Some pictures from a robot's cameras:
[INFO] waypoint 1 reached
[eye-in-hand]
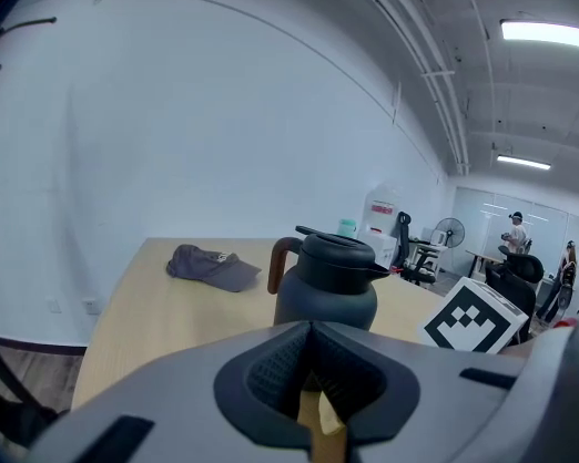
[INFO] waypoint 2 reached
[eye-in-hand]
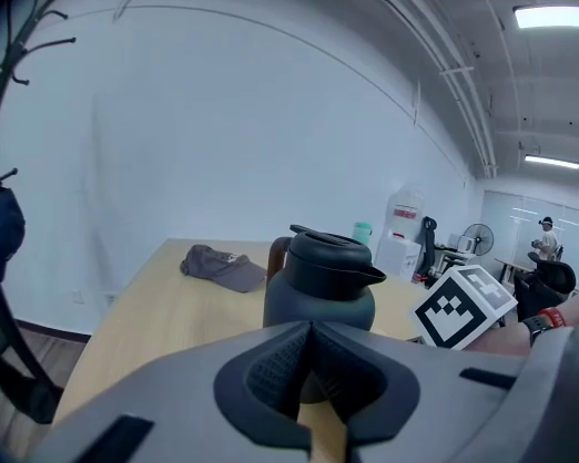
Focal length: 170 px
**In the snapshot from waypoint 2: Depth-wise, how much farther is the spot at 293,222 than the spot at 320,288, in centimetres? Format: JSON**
{"answer_cm": 90.4}

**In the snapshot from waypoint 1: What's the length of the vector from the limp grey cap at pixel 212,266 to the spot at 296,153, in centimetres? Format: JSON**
{"answer_cm": 86.7}

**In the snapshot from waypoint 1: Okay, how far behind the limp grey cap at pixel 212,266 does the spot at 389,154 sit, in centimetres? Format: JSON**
{"answer_cm": 111.0}

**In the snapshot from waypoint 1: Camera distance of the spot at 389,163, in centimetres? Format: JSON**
{"answer_cm": 159.9}

